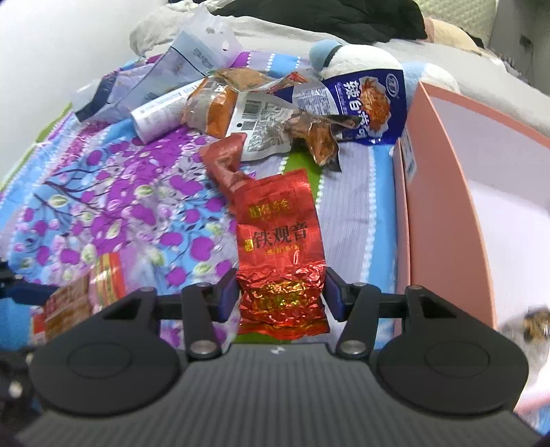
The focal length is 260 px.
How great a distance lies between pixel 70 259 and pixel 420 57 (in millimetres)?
802

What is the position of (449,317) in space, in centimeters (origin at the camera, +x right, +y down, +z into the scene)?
(5.6, 3.5, 6.5)

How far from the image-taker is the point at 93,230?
0.800 feet

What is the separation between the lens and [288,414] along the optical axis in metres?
0.036

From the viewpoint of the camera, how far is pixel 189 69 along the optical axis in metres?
0.353

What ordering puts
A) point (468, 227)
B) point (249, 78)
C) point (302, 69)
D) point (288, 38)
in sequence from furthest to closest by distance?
1. point (288, 38)
2. point (302, 69)
3. point (249, 78)
4. point (468, 227)

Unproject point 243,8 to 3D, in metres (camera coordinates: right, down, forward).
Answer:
(-0.103, -0.580, 0.551)

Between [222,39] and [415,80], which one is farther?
[222,39]

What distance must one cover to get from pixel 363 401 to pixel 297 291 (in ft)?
0.287

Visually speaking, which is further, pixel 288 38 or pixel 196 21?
pixel 288 38

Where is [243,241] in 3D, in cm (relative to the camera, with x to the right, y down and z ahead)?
(-2.1, 1.7, 14.9)

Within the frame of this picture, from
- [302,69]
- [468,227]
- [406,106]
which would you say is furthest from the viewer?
[302,69]

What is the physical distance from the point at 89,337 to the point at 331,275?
0.106 metres

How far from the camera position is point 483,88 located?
399 mm

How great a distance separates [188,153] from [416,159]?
28.0 centimetres

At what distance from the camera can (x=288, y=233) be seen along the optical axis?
14.2 cm

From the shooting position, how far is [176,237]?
0.783 ft

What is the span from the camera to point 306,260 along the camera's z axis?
13.6 cm

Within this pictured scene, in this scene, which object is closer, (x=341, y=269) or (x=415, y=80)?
(x=341, y=269)

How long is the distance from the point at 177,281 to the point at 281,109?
251 millimetres

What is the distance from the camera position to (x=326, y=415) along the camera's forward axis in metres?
0.036

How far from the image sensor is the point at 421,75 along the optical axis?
0.313 m

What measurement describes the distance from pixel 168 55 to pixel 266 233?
34.3 cm
